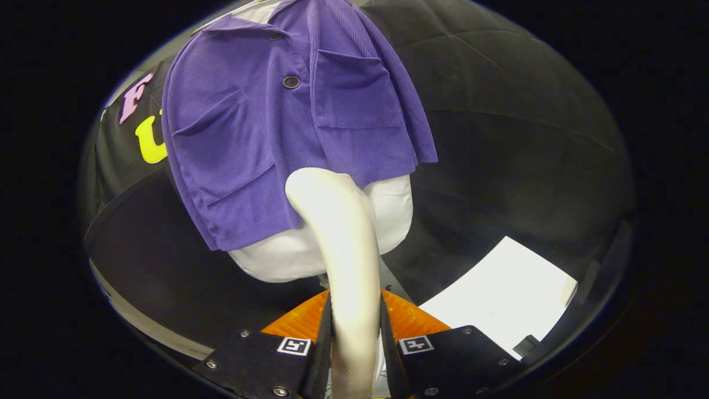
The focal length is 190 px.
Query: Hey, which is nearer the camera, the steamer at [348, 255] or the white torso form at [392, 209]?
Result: The steamer
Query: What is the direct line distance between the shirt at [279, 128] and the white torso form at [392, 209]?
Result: 24 cm
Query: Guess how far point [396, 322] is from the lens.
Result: 8 cm
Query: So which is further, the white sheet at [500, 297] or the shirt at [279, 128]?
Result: The white sheet
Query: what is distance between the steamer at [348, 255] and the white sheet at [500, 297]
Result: 44 cm
